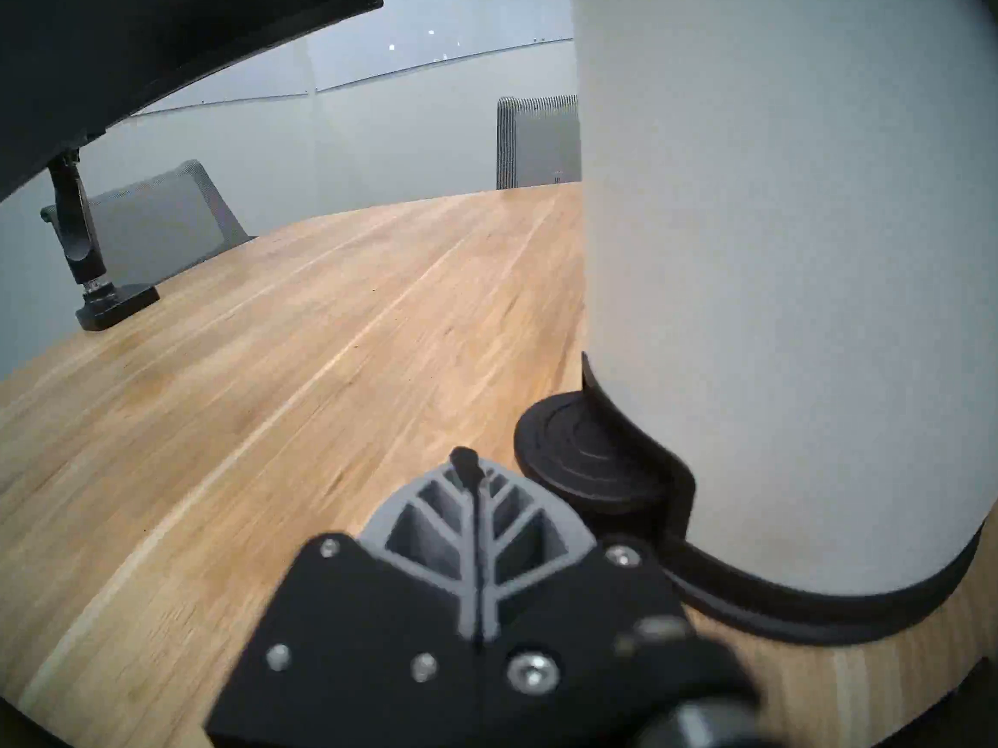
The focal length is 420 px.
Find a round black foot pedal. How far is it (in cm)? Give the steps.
Location: (568, 450)
Edges: (528, 409), (660, 536)
Size in the image = √((660 − 528)² + (536 − 409)²) = 183 px
True size ≈ 6.1 cm
Depth = focal length × true size ÷ size in the image = 420 × 6.1 ÷ 183 = 14.0 cm
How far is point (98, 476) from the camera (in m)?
0.21
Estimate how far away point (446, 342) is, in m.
0.29
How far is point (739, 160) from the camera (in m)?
0.07
